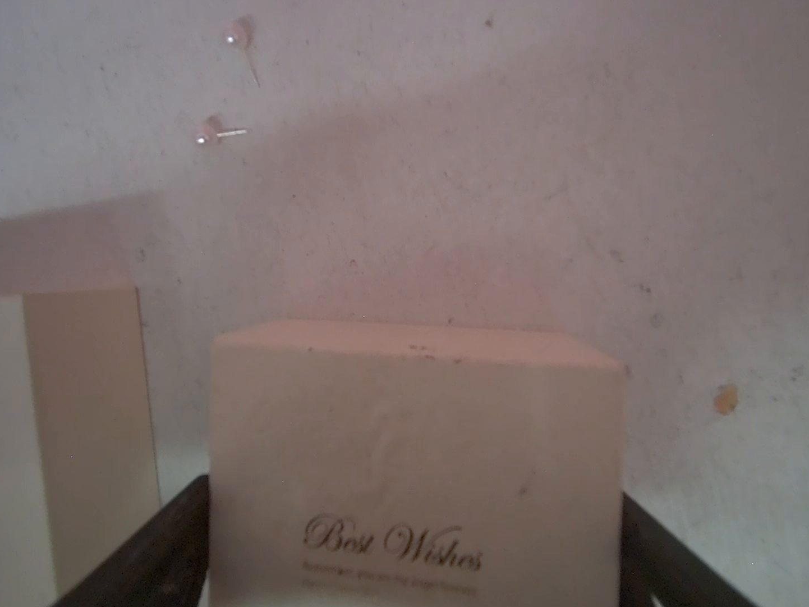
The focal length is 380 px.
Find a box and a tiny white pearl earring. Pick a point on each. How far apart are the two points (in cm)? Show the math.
Box: pixel (346, 522), depth: about 7.9 cm
Tiny white pearl earring: pixel (212, 131), depth: about 12.5 cm
Offset across the image: about 10.6 cm
Depth offset = 12.5 - 7.9 = 4.6 cm
Straight-line distance = sqrt(offset across the image^2 + depth offset^2) = sqrt(10.6^2 + 4.6^2) = 11.6 cm
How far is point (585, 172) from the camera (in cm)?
10.9
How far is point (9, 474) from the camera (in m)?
0.102
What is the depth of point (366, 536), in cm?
7.9
